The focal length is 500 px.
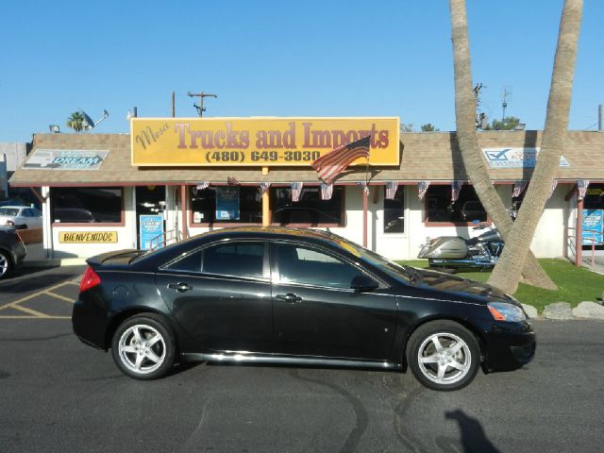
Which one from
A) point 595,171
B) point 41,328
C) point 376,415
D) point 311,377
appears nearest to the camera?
point 376,415

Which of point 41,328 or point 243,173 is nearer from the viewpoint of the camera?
point 41,328

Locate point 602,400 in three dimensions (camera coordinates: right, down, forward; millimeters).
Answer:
(2802, 1623, 4637)

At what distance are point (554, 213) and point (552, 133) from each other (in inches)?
248

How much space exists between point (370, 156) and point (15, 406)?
10.9 metres

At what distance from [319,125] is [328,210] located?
2.49m

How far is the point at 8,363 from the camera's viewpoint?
219 inches

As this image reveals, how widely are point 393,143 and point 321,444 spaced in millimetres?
11016

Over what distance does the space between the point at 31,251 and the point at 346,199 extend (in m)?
10.4

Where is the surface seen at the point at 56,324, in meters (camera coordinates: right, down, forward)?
(-3.65, 1.45, 7.38)

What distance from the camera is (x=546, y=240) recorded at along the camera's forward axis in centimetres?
1428

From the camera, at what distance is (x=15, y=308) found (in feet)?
27.7

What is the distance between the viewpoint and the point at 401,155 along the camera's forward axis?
14.3 m

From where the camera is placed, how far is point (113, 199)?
14.9 meters

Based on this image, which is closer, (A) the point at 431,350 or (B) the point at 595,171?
(A) the point at 431,350

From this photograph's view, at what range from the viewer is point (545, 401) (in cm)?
461

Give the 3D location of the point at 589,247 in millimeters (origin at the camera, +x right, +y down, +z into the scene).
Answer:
(8315, 614, 14391)

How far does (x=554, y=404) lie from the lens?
14.9 ft

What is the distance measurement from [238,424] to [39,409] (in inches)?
71.2

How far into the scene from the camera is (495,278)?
8.80 m

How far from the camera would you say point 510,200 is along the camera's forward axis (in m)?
14.4

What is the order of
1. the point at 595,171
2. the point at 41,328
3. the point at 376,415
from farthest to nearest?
the point at 595,171 > the point at 41,328 > the point at 376,415

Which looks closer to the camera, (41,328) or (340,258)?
(340,258)
